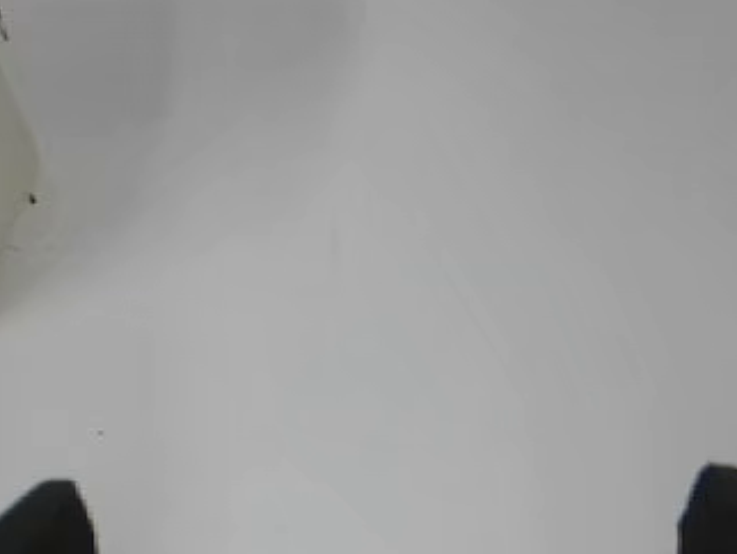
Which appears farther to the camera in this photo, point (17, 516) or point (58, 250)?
point (58, 250)

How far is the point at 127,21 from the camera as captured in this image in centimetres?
57.8

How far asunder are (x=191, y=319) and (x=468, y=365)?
11.0 cm

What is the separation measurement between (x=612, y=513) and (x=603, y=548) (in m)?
0.01

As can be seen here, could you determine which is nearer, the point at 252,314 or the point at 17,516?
the point at 17,516

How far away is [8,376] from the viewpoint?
42.8 cm

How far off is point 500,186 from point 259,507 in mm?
180

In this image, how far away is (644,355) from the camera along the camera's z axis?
1.371 feet

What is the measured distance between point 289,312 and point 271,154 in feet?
0.31

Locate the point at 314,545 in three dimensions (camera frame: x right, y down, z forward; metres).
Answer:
(-0.018, 0.090, 0.374)

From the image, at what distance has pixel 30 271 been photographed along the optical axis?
465mm

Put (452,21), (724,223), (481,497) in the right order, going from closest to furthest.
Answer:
(481,497) < (724,223) < (452,21)

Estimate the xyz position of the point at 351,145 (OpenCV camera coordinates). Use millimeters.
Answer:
(-8, -59, 505)

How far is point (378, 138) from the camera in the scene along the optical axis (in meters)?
0.51

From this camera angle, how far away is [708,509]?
0.354 feet

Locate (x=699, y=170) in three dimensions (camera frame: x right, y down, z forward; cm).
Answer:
(14.2, -4.6, 48.2)

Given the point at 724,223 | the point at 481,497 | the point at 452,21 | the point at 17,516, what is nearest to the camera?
the point at 17,516

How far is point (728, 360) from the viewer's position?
1.359ft

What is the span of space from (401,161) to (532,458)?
16.2 centimetres

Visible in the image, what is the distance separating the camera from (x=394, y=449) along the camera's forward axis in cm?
39.7

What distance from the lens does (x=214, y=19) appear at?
1.884 feet

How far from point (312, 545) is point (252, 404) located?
63mm
